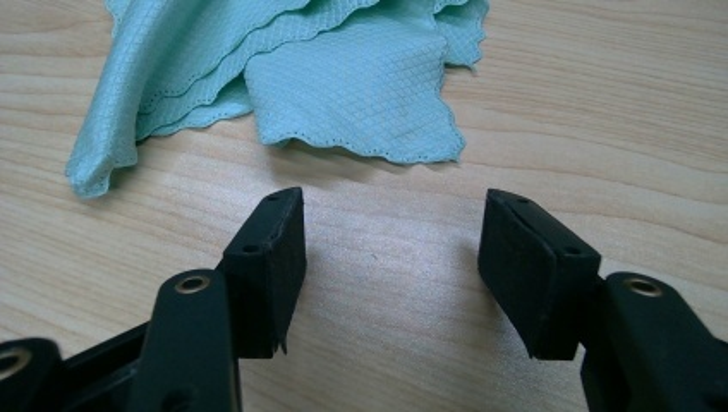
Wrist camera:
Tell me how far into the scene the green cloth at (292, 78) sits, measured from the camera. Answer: 128 millimeters.
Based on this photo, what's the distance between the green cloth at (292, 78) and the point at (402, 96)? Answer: 38 millimeters.
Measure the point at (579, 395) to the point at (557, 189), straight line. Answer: 61 millimeters.
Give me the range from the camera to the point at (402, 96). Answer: 131 millimeters.
